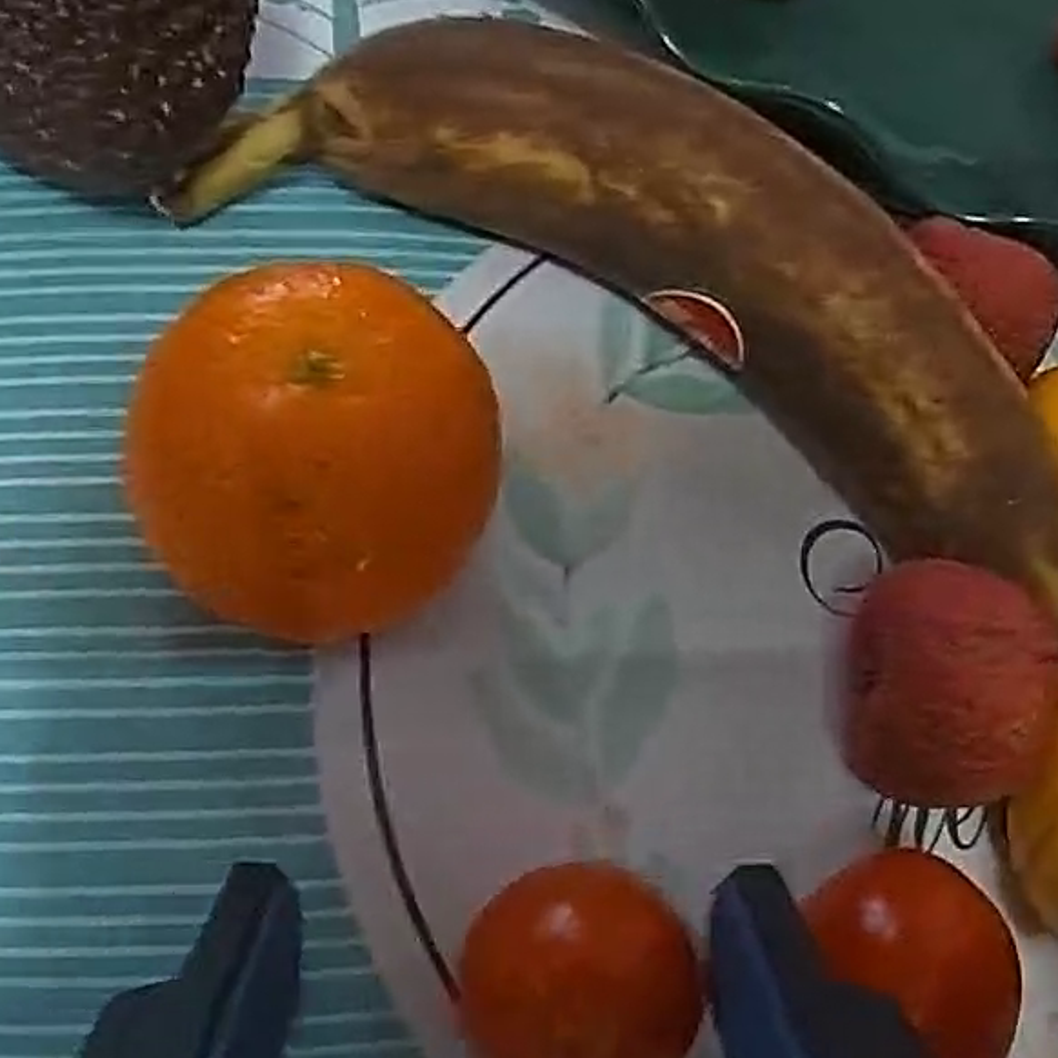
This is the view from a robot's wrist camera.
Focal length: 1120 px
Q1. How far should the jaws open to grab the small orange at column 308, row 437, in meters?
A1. About 0.044 meters, judging by the image.

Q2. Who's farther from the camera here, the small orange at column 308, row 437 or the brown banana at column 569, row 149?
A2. The brown banana lies farther out.

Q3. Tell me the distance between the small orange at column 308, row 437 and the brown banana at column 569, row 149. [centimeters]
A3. My estimate is 6.8 centimeters.

